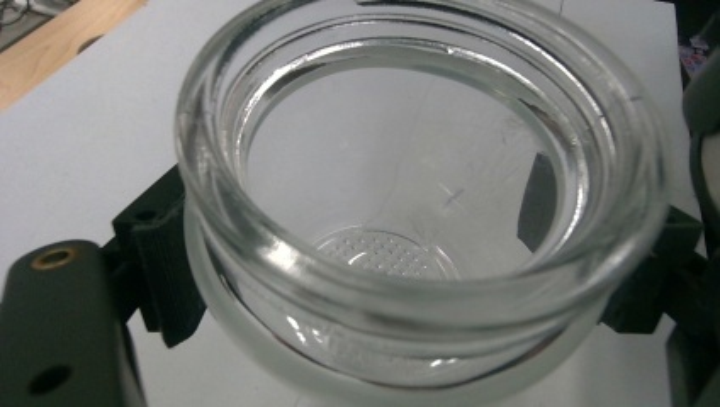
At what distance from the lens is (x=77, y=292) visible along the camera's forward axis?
0.197 feet

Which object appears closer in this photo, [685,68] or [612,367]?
[612,367]

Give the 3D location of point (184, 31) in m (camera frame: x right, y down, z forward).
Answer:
(-0.165, -0.162, 0.344)

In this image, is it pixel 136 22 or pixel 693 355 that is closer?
pixel 693 355

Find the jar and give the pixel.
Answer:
(425, 211)

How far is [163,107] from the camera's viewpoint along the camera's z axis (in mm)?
288

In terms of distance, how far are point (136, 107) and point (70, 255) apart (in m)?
0.265

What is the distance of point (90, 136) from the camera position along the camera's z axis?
0.270 meters

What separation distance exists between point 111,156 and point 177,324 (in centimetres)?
23.5

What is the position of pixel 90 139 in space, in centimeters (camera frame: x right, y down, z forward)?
(-19.8, -4.7, 26.9)

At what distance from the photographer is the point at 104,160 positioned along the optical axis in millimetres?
259

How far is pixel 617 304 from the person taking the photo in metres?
0.077

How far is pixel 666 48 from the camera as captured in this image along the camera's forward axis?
0.344 m

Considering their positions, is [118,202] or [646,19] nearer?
[118,202]

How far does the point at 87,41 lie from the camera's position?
364 millimetres

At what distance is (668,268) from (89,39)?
478 millimetres

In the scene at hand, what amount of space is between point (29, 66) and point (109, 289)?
413mm

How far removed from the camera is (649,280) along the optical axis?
75 mm
